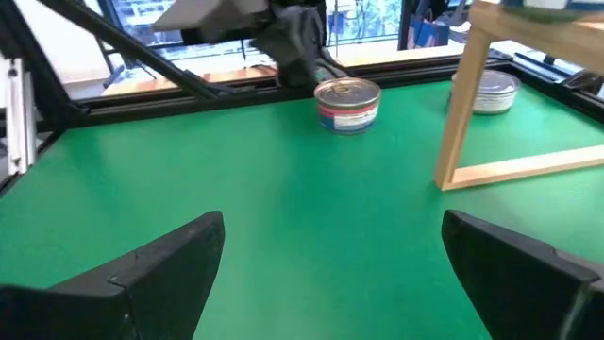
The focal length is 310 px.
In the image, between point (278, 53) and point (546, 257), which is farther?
point (278, 53)

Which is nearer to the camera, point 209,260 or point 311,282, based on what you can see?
point 209,260

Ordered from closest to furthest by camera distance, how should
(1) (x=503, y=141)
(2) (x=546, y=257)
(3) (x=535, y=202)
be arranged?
(2) (x=546, y=257) → (3) (x=535, y=202) → (1) (x=503, y=141)

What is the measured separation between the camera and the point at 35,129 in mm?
404

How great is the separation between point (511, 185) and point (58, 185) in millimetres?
493

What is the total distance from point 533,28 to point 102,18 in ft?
1.530

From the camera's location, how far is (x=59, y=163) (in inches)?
15.24

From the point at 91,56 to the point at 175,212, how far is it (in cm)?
334.8

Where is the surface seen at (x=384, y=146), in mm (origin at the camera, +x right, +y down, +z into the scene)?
(98, -29, 373)

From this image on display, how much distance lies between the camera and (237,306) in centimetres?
22.5

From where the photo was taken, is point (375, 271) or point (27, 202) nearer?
point (375, 271)

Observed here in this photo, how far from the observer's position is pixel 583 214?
27.1 cm

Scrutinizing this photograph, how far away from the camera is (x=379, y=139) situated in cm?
38.7

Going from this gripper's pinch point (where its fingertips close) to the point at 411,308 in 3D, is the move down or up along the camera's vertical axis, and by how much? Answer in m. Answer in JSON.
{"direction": "down", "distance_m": 0.078}

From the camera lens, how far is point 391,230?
270 millimetres

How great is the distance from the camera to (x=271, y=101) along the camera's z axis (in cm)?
49.0

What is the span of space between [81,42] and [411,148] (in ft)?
11.219

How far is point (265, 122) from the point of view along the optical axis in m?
0.441

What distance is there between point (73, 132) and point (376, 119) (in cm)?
44.5

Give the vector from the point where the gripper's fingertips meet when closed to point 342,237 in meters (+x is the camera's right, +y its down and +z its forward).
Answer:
(0.023, 0.040, 0.160)

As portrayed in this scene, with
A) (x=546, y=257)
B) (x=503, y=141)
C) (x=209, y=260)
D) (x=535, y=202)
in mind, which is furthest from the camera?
(x=503, y=141)

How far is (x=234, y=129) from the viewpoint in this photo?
429 millimetres

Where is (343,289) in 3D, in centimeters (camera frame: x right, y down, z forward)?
(3.0, 8.9, 23.0)

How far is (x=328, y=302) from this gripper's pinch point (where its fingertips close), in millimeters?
138

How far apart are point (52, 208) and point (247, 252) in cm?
22.7

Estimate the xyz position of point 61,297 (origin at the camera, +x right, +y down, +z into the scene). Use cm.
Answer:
(-3.6, 1.9, 4.5)

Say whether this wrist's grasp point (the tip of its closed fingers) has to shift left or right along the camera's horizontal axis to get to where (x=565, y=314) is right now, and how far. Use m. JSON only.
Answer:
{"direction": "right", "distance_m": 0.043}
